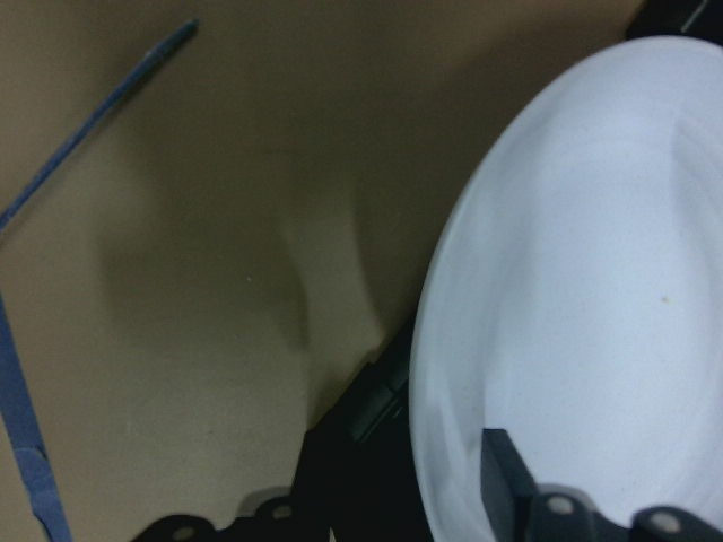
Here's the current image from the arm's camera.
Depth-wise, of the surface at (109, 125) and the surface at (301, 405), the nearer is the surface at (109, 125).
The distance separating the surface at (333, 52) and the surface at (301, 405) is roughly 0.125 meters.
The depth of the surface at (281, 42) is 0.165 meters.
